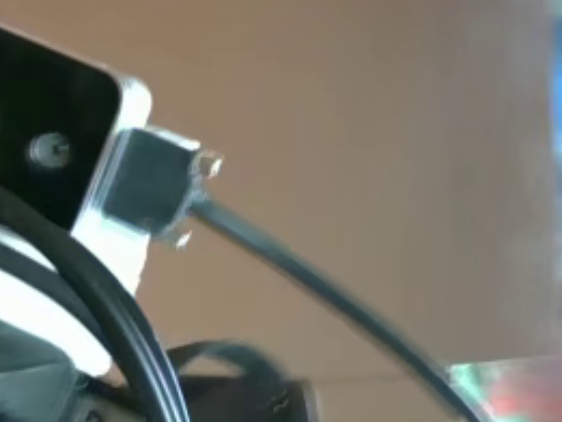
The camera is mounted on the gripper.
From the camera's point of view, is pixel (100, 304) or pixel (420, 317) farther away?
pixel (420, 317)
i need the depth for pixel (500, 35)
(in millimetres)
908 millimeters
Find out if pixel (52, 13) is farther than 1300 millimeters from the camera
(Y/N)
N
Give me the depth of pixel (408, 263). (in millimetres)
888 millimeters
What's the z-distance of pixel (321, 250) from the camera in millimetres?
873 millimeters
